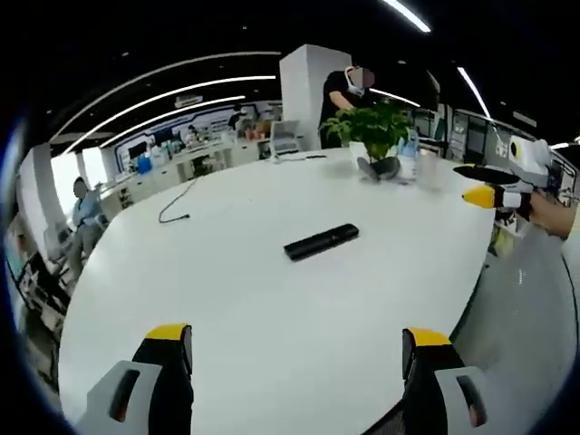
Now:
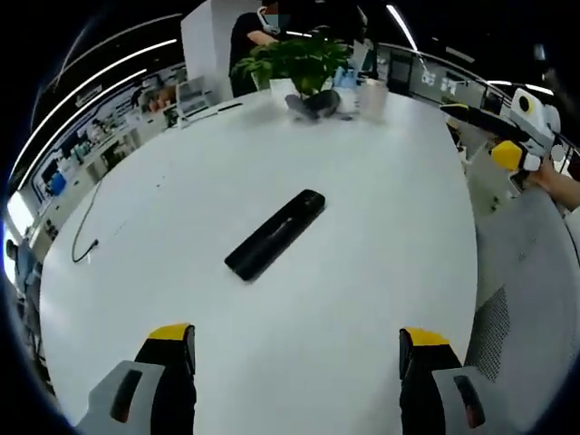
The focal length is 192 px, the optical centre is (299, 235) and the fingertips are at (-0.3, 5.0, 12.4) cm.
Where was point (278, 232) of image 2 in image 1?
[323, 241]
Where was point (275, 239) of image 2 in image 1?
[319, 244]
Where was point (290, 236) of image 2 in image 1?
[331, 244]
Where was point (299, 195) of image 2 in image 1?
[343, 225]
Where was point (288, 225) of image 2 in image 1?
[331, 239]
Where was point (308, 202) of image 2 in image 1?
[349, 231]
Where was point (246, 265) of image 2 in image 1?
[296, 253]
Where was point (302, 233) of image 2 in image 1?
[338, 246]
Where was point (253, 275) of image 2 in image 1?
[299, 257]
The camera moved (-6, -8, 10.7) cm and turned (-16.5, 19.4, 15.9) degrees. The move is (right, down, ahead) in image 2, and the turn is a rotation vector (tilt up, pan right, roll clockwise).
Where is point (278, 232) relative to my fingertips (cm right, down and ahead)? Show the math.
Same point in image 1: (323, 241)
Lens distortion: small
Corrected for the turn = (323, 241) rotated by (16.5, -19.4, -15.9) degrees = (250, 187)
Shift in y = 187 - 232 = -45 px
Pixels from centre = 187 - 235 = -48 px
Depth = (focal length · move down - pixels from centre · move ahead) / shift = (192 · (-8) - (-48) · 10.7) / (-45) = (-1536 - (-513.6)) / (-45) = -1022.4 / (-45) = 22.7 cm
Right of the camera = (x - centre x) · depth / focal length = (278 - 299) · 22.7 / 192 = -2.5 cm
Down from the camera = (y - centre y) · depth / focal length = (232 - 235) · 22.7 / 192 = -0.4 cm
From the fingertips = (right, down, depth) - fingertips = (-2.5, -0.4, 22.7) - (-0.3, 5.0, 12.4) = (-2.2, -5.4, 10.3) cm
If I closed now, would that point be between the fingertips? no
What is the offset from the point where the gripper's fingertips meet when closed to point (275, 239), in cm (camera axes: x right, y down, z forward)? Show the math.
Same point in image 1: (319, 244)
Lens distortion: small
Corrected for the turn = (319, 244) rotated by (16.5, -19.4, -15.9) degrees = (247, 191)
Shift in y = 191 - 239 = -48 px
Pixels from centre = 191 - 235 = -44 px
Depth = (focal length · move down - pixels from centre · move ahead) / shift = (192 · (-8) - (-44) · 10.7) / (-48) = (-1536 - (-470.8)) / (-48) = -1065.2 / (-48) = 22.2 cm
Right of the camera = (x - centre x) · depth / focal length = (275 - 299) · 22.2 / 192 = -2.8 cm
Down from the camera = (y - centre y) · depth / focal length = (239 - 235) · 22.2 / 192 = 0.5 cm
From the fingertips = (right, down, depth) - fingertips = (-2.8, 0.5, 22.2) - (-0.3, 5.0, 12.4) = (-2.5, -4.5, 9.8) cm
If I closed now, would that point be between the fingertips? no
